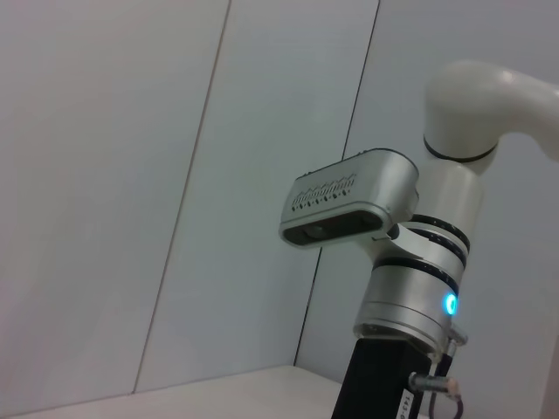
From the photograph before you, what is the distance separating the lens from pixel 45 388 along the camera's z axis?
1.657ft

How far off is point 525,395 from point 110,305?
60.0 centimetres

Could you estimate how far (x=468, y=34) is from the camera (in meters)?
0.912

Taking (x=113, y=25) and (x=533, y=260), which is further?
(x=533, y=260)

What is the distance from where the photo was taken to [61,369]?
1.694ft

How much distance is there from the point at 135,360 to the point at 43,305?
15.0cm

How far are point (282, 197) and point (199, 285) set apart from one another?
204 mm

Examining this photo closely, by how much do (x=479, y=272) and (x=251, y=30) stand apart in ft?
1.632

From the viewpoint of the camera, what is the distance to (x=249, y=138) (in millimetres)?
707

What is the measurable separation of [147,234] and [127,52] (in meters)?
0.189

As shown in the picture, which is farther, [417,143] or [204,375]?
[417,143]

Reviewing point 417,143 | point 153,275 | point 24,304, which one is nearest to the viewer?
point 24,304

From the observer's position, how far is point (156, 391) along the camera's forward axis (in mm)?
629

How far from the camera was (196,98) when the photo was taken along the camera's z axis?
0.609 meters

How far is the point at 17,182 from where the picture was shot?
445mm

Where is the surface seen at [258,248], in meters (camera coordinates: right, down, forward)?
(-0.023, 0.053, 0.768)

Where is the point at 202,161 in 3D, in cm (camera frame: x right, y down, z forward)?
(-8.5, -6.0, 63.5)

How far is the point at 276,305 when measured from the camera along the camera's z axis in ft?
2.745

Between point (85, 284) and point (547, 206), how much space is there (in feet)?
2.192

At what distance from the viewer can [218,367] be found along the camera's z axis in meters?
0.733

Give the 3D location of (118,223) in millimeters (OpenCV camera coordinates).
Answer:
(-158, 12, 544)

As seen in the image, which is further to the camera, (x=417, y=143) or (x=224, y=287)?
(x=417, y=143)

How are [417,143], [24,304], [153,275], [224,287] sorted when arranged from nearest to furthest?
[24,304]
[153,275]
[224,287]
[417,143]
